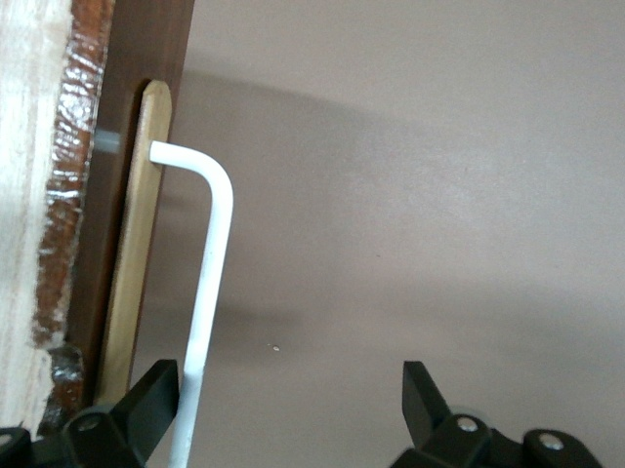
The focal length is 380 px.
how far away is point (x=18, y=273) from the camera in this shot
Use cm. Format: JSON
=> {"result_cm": 10.2}
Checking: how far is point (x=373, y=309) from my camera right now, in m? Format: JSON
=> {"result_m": 0.293}
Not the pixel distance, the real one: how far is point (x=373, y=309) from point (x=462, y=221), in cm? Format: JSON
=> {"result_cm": 9.7}
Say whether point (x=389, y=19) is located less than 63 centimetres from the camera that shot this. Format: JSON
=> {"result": true}
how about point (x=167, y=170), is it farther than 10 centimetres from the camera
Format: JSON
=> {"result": true}
